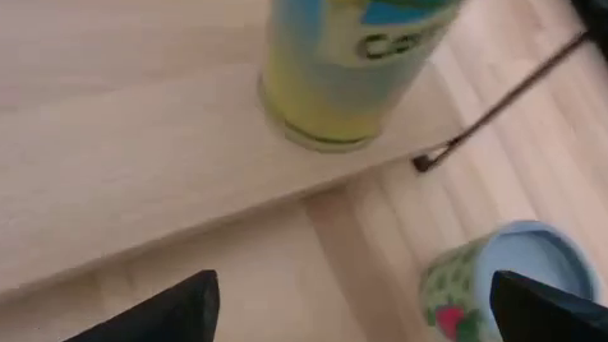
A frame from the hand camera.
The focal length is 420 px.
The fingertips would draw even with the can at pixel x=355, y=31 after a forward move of 53 millimeters.
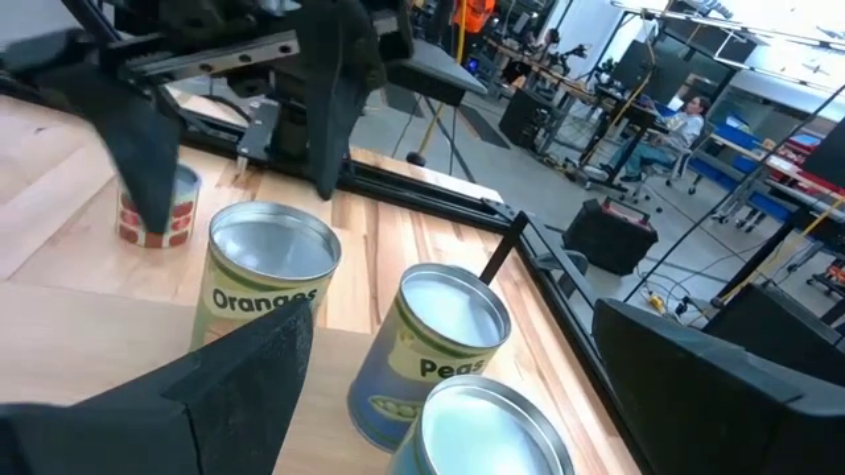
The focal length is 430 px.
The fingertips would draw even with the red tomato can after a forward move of 268 millimeters.
